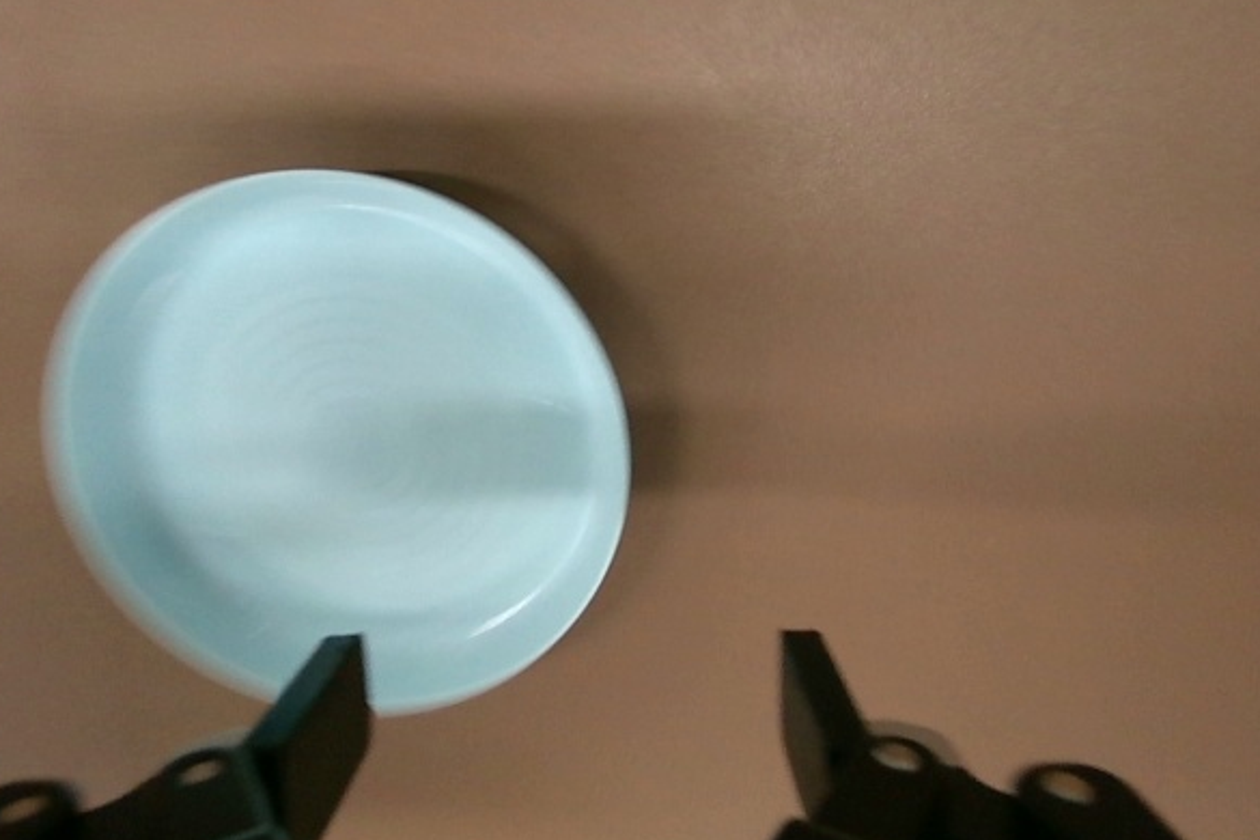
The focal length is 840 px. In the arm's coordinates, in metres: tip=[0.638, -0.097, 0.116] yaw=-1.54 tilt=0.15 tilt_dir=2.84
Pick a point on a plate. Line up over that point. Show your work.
Plate: at (332, 410)
Spot straight below the gripper: (605, 465)
Gap right in the image ≈ -0.087 m
Gap up in the image ≈ 0.016 m
Image right, in the arm's axes = (cos(yaw), sin(yaw)) = (cos(-1.54), sin(-1.54)) = (0.031, -1.000)
Image up, in the arm's axes = (-sin(yaw), cos(yaw)) = (1.000, 0.031)
Move = gap right * image right + gap up * image up = -0.087 * (0.031, -1.000) + 0.016 * (1.000, 0.031) = (0.013, 0.087) m
Target = tip + move = (0.638, -0.097) + (0.013, 0.087) = (0.651, -0.010) m
Distance to move = sqrt(0.013^2 + 0.087^2) = 0.088 m
Lined up to begin with (within 0.02 m)? 0.088 >= 0.02, so no
